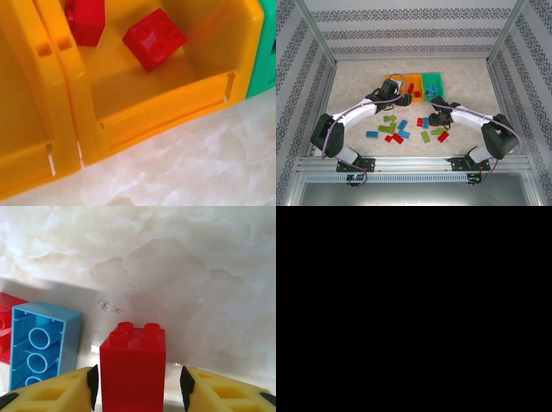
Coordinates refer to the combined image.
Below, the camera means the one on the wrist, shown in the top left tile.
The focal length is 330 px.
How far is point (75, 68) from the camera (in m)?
0.150
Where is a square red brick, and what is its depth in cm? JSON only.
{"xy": [154, 38], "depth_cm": 23.1}
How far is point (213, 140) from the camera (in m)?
0.248
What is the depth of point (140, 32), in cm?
22.9
